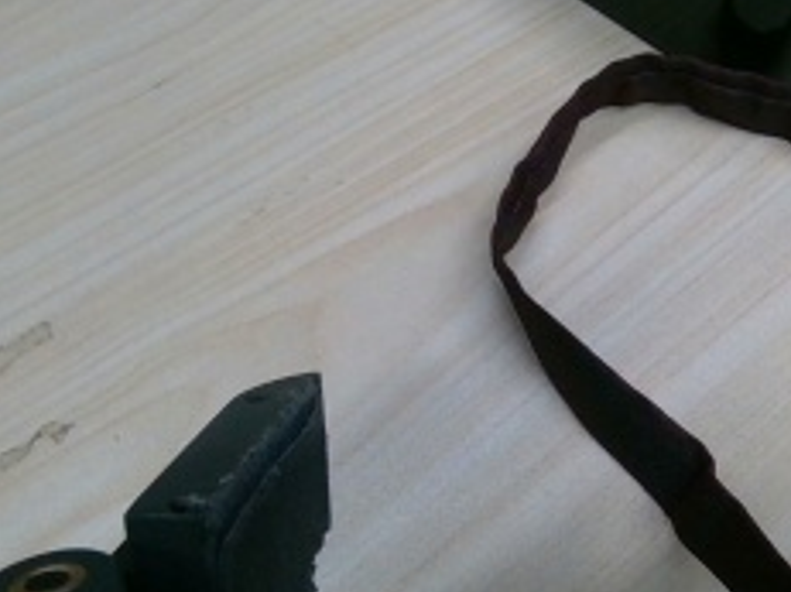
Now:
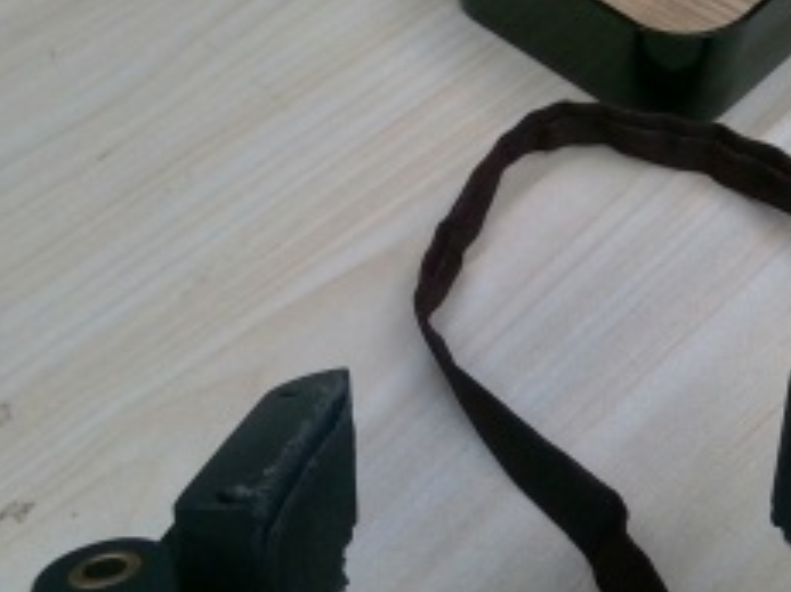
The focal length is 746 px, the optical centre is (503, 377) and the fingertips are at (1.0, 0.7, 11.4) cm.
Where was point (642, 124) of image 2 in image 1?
[725, 83]
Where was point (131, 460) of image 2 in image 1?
[180, 386]
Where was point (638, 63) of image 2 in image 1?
[724, 22]
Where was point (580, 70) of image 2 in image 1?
[661, 27]
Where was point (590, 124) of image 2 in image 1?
[671, 81]
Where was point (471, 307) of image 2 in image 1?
[543, 253]
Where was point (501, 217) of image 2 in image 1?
[575, 167]
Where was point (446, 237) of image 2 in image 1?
[524, 179]
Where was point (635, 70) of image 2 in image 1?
[719, 30]
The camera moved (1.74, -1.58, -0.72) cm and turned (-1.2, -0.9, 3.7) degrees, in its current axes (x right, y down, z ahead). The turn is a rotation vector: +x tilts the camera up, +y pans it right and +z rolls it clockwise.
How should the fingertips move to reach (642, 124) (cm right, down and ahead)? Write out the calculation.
Same point in image 1: (725, 83)
Lens distortion: small
Without the rotation = (725, 83) rotated by (1.2, 0.9, -3.7) degrees = (720, 49)
Disparity in x = 720 − 642 = 78 px
Pixels from centre = 720 − 503 = 217 px
Depth = (focal length × move right − pixels from centre × move ahead) ÷ disparity = (746 × 1.74 − 217 × (-0.72)) ÷ 78 = (1298.04 − (-156.24)) ÷ 78 = 1454.28 ÷ 78 = 18.6 cm
Right of the camera = (x − centre x) × depth ÷ focal length = (642 − 503) × 18.6 ÷ 746 = 3.5 cm
Down from the camera = (y − centre y) × depth ÷ focal length = (124 − 377) × 18.6 ÷ 746 = -6.3 cm
From the fingertips = (right, down, depth) − fingertips = (3.5, -6.3, 18.6) − (1.0, 0.7, 11.4) = (2.5, -7.0, 7.2) cm
Between the fingers? no
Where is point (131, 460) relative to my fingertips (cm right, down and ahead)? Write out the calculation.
Same point in image 1: (180, 386)
Lens distortion: small
Without the rotation = (180, 386) rotated by (1.2, 0.9, -3.7) degrees = (195, 391)
Disparity in y = 391 − 460 = -69 px
Pixels from centre = 391 − 377 = 14 px
Depth = (focal length × move down − pixels from centre × move ahead) ÷ disparity = (746 × (-1.58) − 14 × (-0.72)) ÷ (-69) = (-1178.68 − (-10.08)) ÷ (-69) = -1168.6 ÷ (-69) = 16.9 cm
Right of the camera = (x − centre x) × depth ÷ focal length = (131 − 503) × 16.9 ÷ 746 = -8.4 cm
Down from the camera = (y − centre y) × depth ÷ focal length = (460 − 377) × 16.9 ÷ 746 = 1.9 cm
From the fingertips = (right, down, depth) − fingertips = (-8.4, 1.9, 16.9) − (1.0, 0.7, 11.4) = (-9.4, 1.2, 5.5) cm
Between the fingers? no
